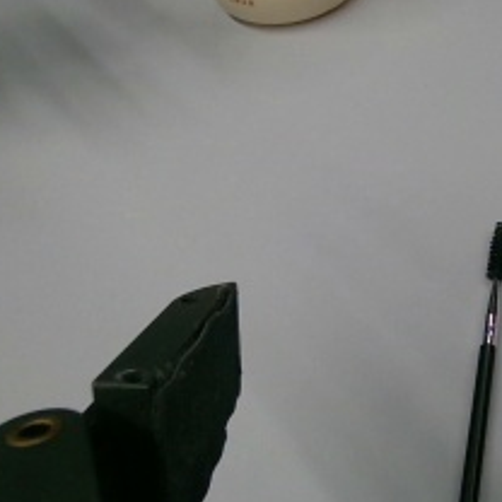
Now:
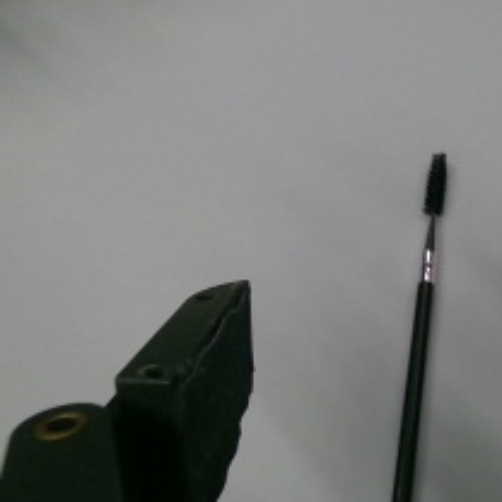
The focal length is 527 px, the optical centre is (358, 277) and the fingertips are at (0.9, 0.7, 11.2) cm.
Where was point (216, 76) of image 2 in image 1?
[291, 134]
